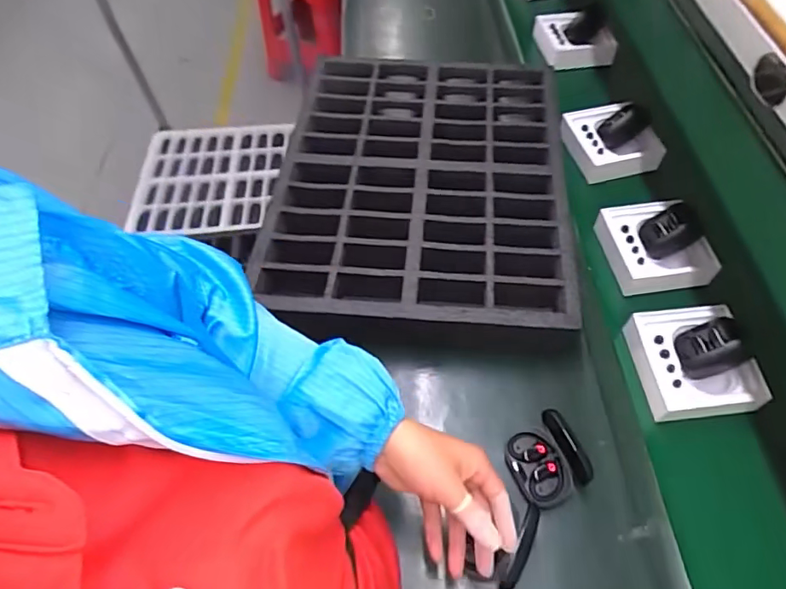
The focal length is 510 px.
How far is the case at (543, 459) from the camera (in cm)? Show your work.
Opposite edges: (516, 433), (562, 503)
Actual size ≈ 9.7 cm
Size in the image = sqrt((562 - 516)^2 + (503 - 433)^2) = 84 px
Distance = focal length * actual size / size in the image = 510 * 9.7 / 84 = 58.9 cm
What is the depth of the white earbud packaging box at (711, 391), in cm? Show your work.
Opposite edges: (622, 329), (771, 398)
Actual size ≈ 21.6 cm
Size in the image = sqrt((771 - 622)^2 + (398 - 329)^2) = 164 px
Distance = focal length * actual size / size in the image = 510 * 21.6 / 164 = 67.2 cm
